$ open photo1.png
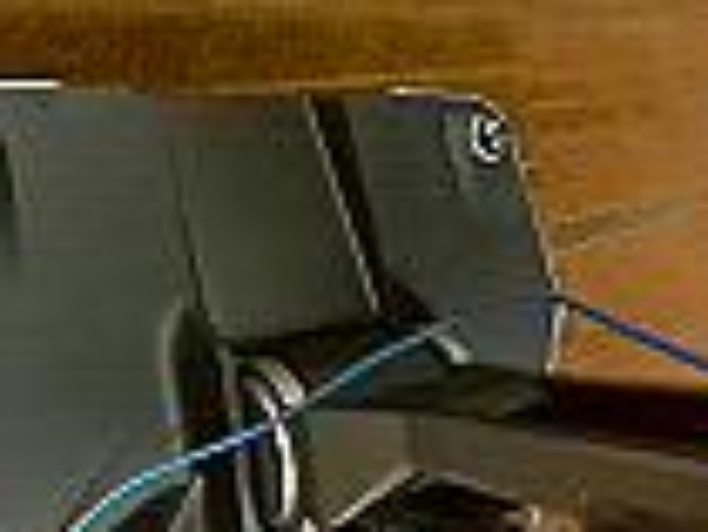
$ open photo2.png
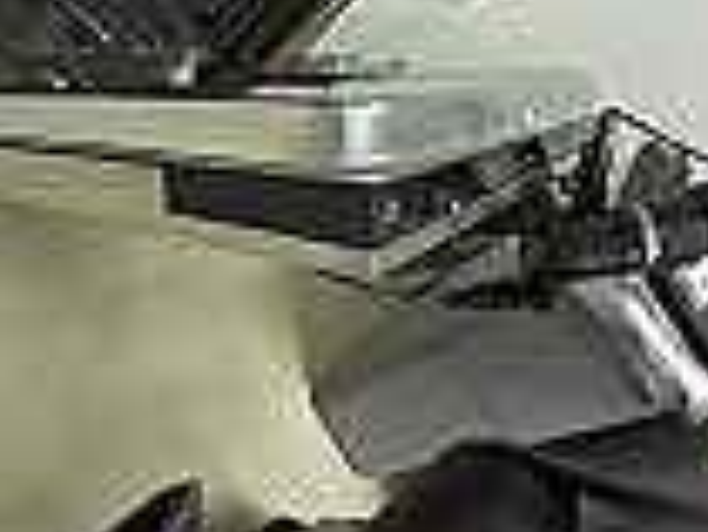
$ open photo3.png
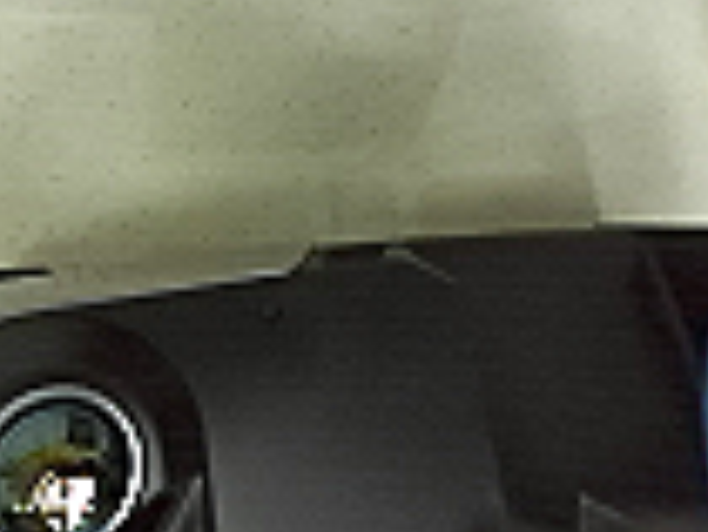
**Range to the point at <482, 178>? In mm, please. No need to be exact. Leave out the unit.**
654

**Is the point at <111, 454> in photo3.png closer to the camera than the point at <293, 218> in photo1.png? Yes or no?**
yes

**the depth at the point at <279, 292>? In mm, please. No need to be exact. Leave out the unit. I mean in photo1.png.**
549

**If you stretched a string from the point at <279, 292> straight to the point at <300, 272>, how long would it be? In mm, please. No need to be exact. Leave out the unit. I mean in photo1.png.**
31

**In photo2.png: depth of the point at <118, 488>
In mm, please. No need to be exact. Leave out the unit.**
879

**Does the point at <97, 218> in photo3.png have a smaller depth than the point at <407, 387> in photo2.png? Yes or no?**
yes

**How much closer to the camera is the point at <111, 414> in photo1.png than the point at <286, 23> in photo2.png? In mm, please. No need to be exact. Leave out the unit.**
540

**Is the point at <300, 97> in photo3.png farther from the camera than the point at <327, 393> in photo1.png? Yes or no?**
yes

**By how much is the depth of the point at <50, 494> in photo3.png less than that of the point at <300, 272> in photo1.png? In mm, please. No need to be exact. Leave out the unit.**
394

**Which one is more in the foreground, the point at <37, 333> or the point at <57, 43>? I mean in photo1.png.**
point at <37, 333>

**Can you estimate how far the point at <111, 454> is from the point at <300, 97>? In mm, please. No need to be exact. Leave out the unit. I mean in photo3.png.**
432

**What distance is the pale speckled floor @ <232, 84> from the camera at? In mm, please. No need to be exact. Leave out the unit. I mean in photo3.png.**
529

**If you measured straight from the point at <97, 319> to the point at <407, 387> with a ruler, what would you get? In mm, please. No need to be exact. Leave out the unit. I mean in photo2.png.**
556

